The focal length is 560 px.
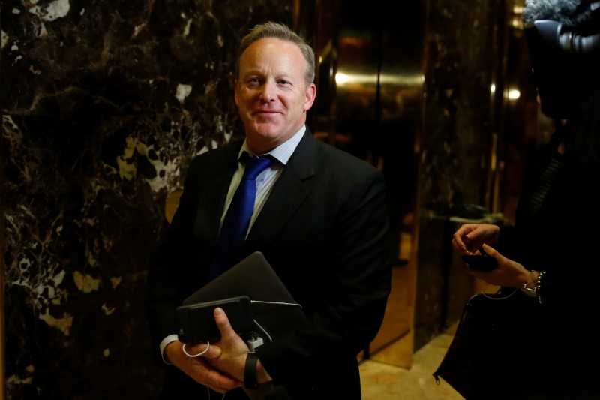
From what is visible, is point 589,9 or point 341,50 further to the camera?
point 341,50

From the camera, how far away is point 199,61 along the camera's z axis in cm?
232

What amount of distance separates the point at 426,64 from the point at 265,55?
7.47 ft

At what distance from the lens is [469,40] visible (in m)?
4.11

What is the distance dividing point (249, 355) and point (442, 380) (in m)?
2.36

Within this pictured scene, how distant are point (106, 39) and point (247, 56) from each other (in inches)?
28.2

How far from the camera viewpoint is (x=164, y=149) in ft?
7.36

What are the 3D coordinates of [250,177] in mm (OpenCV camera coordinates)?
(-138, -62, 1544)

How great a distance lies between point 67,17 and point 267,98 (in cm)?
86

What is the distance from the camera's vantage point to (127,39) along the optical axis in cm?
205

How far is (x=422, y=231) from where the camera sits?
3816mm

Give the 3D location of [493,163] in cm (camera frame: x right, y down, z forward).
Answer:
(150, -28, 431)

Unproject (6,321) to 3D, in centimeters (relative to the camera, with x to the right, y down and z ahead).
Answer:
(-95, 39, 181)

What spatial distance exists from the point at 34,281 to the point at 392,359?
7.96 feet

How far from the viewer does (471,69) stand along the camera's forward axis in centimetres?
417

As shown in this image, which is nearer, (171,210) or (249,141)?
(249,141)

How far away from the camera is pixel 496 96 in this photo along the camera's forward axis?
4.30 meters

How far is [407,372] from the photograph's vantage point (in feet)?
11.6

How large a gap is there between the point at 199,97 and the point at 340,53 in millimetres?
1049

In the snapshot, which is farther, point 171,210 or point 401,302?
point 401,302

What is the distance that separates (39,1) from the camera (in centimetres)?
179

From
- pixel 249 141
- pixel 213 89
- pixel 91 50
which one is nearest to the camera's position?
pixel 249 141

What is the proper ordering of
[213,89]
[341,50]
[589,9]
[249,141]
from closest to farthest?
[589,9]
[249,141]
[213,89]
[341,50]
